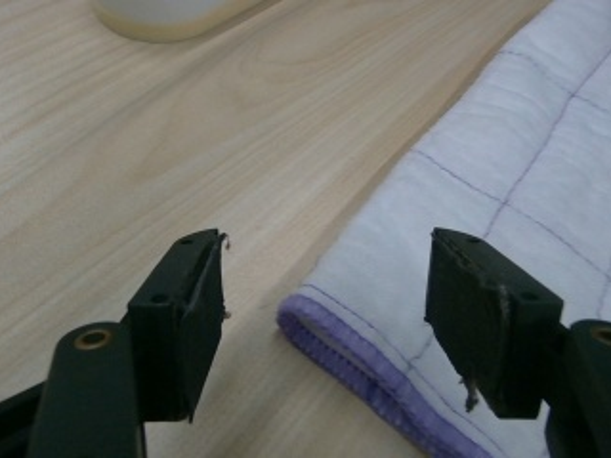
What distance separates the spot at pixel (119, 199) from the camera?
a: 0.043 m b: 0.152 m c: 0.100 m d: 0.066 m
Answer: b
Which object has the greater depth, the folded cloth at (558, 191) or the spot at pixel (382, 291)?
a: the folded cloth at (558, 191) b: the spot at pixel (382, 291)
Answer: a
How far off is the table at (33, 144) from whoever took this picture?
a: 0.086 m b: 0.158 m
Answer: b
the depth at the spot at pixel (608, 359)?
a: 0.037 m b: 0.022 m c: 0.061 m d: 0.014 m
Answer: c
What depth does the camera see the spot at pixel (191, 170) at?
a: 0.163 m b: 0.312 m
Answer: a
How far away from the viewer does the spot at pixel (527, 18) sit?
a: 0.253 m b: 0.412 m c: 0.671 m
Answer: a
